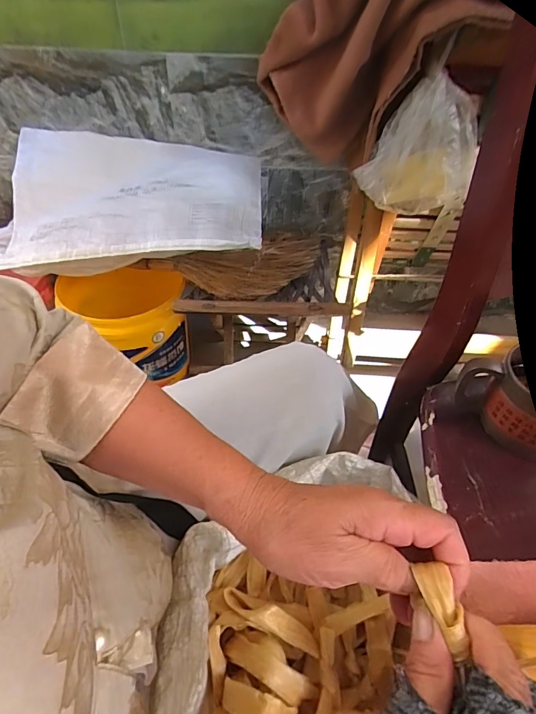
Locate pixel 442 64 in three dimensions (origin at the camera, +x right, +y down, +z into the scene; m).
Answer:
(0.239, -0.401, 0.581)

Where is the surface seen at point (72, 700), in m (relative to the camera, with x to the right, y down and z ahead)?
(-0.065, 0.115, 0.141)

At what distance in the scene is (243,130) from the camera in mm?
887

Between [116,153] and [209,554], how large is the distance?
0.789 metres

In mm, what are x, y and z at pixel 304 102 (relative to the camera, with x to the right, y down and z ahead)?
(60, -424, 706)

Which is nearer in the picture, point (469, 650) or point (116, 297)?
point (469, 650)

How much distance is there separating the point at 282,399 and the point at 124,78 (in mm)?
743

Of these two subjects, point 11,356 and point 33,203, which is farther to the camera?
point 33,203

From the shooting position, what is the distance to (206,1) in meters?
0.742

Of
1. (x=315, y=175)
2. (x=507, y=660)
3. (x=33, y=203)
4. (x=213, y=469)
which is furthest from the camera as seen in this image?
(x=315, y=175)

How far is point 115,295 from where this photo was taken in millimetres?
1036

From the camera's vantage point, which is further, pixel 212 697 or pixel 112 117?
pixel 112 117

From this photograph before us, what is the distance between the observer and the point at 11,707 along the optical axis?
0.122 meters

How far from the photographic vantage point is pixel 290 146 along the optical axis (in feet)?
2.945

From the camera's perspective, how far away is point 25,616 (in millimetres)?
131

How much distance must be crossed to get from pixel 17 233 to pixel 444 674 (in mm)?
936

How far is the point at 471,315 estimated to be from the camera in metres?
0.425

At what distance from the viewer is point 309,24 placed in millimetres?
623

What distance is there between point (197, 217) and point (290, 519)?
628 mm

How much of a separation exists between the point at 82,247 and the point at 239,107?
42.3 cm

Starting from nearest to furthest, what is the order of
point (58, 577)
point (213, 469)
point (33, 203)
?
point (58, 577) < point (213, 469) < point (33, 203)

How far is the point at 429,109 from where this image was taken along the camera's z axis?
599 millimetres

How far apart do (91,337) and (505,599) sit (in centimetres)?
36.4
